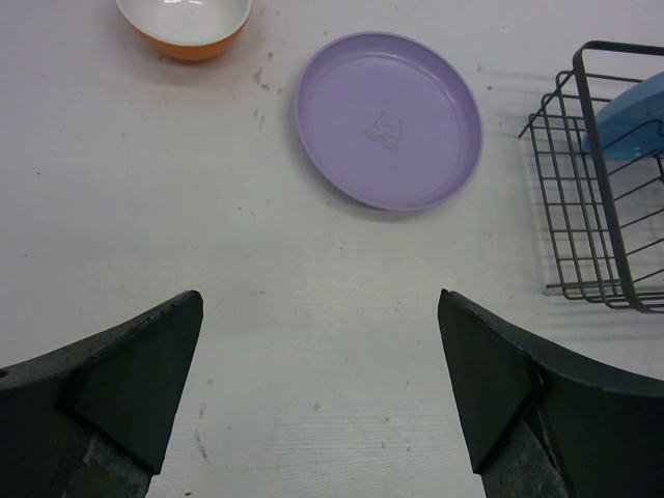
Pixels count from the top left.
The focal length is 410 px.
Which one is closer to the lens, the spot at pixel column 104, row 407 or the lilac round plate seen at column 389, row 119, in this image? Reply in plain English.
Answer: Closer: the spot at pixel column 104, row 407
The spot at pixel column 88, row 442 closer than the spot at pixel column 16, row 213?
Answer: Yes
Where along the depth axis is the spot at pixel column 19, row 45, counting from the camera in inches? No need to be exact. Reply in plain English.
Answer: The spot at pixel column 19, row 45 sits about 14 inches away.
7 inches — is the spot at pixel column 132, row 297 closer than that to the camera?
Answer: No
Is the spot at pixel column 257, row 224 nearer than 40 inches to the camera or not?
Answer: Yes
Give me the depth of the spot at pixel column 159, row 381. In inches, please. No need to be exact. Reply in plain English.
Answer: That's 4 inches.
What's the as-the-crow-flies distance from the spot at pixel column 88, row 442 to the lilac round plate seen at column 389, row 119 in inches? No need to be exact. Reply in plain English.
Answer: That's roughly 16 inches.
